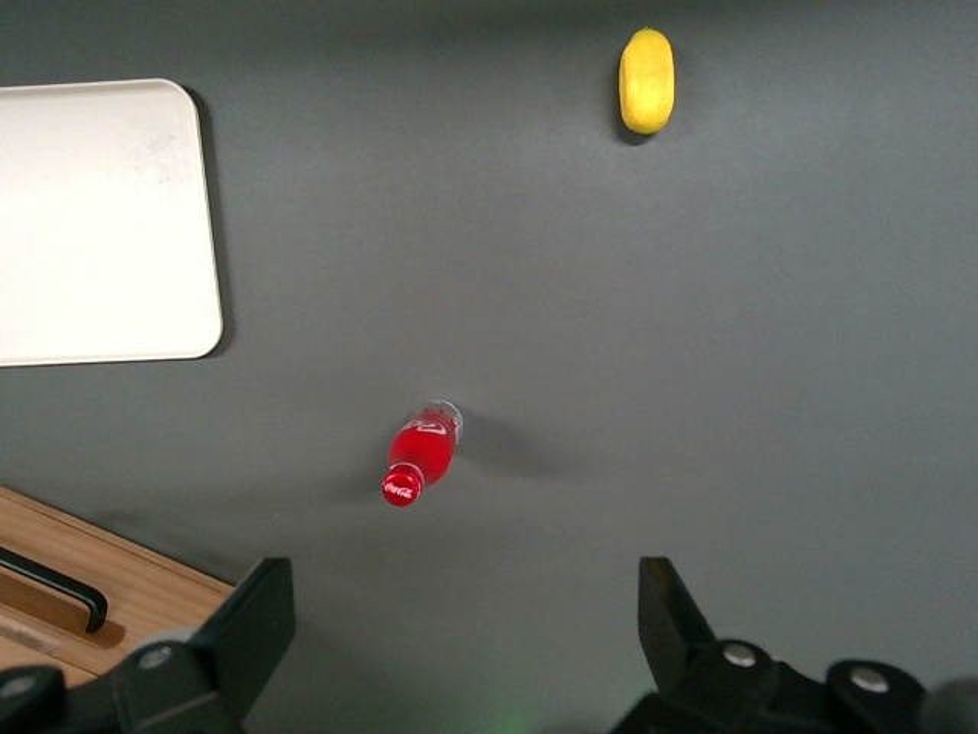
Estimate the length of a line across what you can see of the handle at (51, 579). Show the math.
Real size ~ 10.7 cm
Edge pixels: (14, 552), (104, 620)
Apparent size = sqrt((104 - 14)**2 + (620 - 552)**2) = 113 px
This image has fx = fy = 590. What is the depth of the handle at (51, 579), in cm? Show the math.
Depth = focal length * real size / apparent size = 590 * 10.7 / 113 = 55.9 cm
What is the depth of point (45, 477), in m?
0.638
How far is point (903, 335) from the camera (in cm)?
59.3
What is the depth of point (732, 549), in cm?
63.4
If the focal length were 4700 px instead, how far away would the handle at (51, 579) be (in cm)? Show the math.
Depth = focal length * real size / apparent size = 4700 * 10.7 / 113 = 445.0 cm
